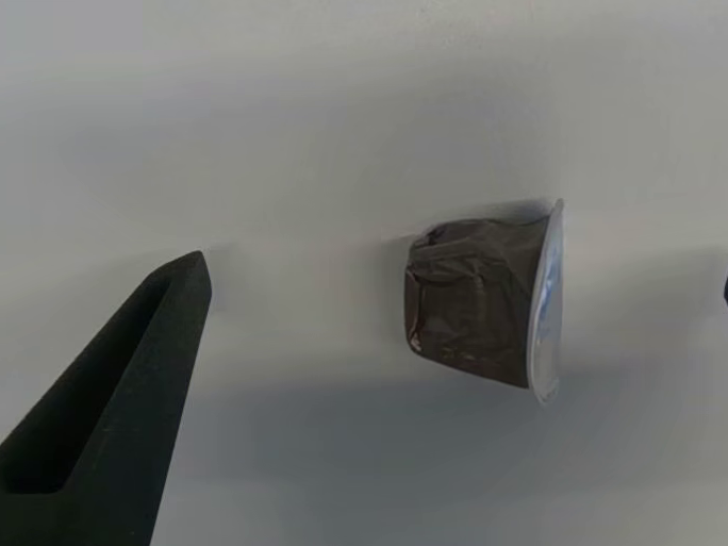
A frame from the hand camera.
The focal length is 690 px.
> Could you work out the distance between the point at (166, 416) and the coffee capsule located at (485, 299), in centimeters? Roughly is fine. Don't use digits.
Five centimetres.
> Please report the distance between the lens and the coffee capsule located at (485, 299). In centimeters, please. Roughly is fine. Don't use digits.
Twelve centimetres.
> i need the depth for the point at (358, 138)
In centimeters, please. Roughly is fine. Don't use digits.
Thirteen centimetres.
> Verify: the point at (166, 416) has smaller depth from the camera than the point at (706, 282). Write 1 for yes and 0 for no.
1
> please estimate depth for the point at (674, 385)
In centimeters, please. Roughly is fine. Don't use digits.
Fourteen centimetres.
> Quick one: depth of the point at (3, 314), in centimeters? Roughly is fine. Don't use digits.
Fourteen centimetres.
